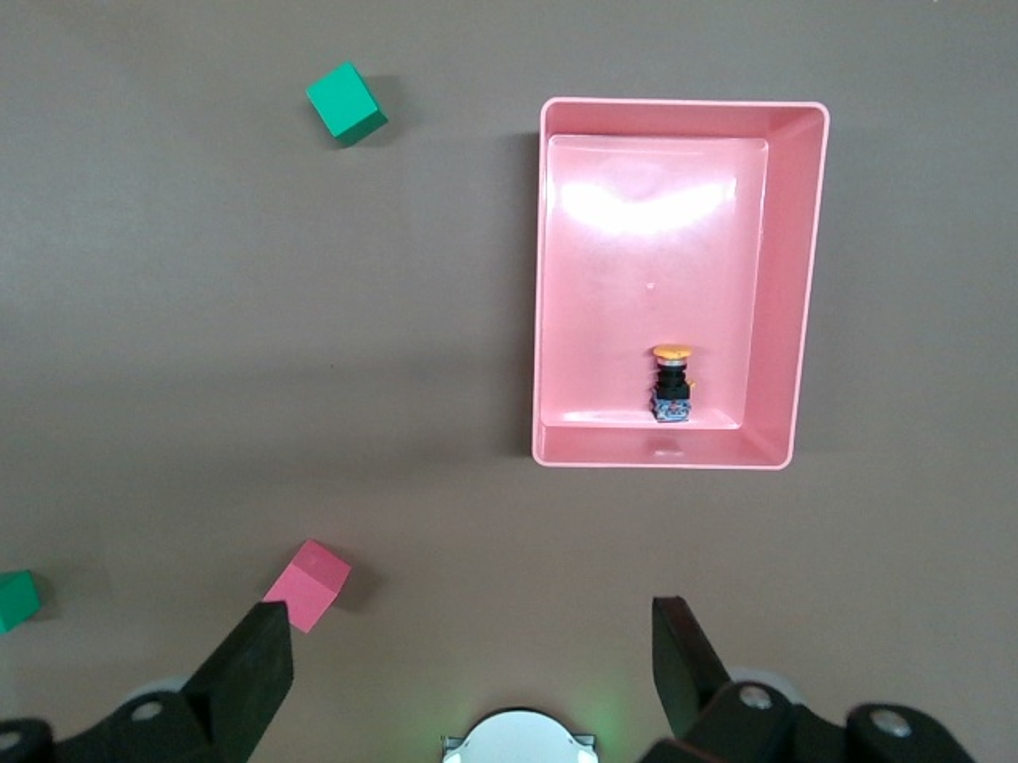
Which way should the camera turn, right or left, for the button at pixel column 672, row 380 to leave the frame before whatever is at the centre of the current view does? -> Left
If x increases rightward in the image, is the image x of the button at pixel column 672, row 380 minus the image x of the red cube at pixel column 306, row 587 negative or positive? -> Positive
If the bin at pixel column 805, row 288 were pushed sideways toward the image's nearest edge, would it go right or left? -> Right
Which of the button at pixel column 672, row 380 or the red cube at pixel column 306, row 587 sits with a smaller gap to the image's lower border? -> The red cube
